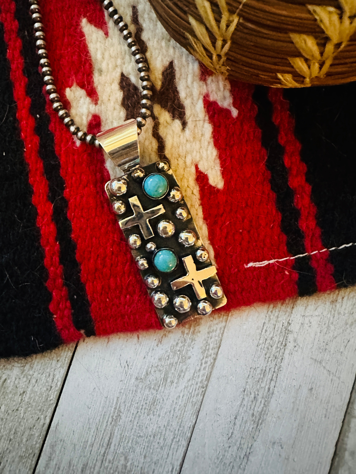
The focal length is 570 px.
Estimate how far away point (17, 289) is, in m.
0.173
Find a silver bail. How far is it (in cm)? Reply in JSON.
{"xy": [121, 145], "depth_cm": 16.9}
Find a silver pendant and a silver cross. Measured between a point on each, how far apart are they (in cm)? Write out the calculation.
Silver pendant: pixel (159, 232), depth ≈ 16.7 cm
Silver cross: pixel (193, 277), depth ≈ 16.8 cm
Gap across the image ≈ 1.7 cm
Depth gap = 16.8 − 16.7 = 0.1 cm
Total distance = √(gap across the image² + depth gap²) = √(1.7² + 0.1²) = 1.7 cm
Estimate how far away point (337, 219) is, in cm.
17.6
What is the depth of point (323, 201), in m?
0.177
